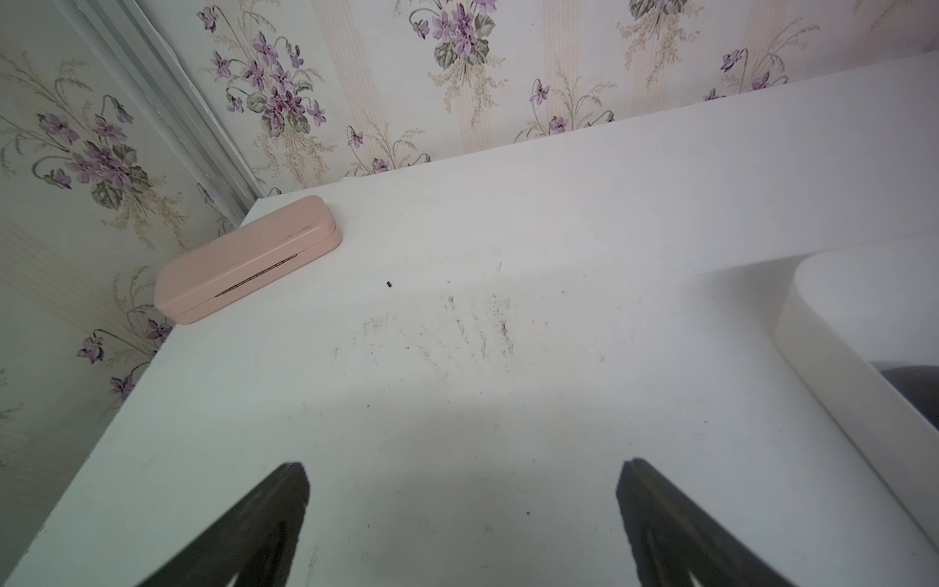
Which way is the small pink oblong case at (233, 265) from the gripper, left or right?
left

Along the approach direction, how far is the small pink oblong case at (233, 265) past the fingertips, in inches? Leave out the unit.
8.2

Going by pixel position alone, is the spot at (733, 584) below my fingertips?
yes

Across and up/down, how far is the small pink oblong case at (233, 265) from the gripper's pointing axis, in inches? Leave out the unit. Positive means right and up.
[-8.1, -1.0]

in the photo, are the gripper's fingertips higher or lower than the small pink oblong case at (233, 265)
lower

